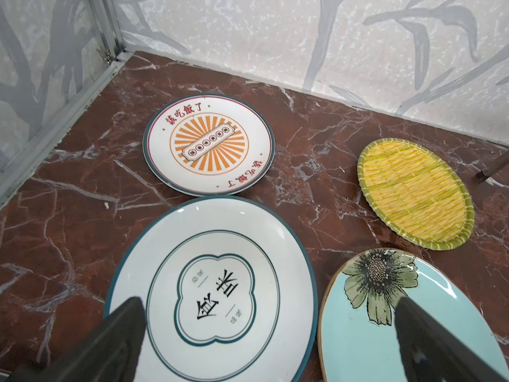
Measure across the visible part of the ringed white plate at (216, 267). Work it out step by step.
Real size ≈ 19.9 cm
Opposite edges: (108, 294), (316, 294)
Size in the image = 316 − 108 = 208 px
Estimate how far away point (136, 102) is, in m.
0.391
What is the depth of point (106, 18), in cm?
43.4
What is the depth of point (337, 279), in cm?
27.1
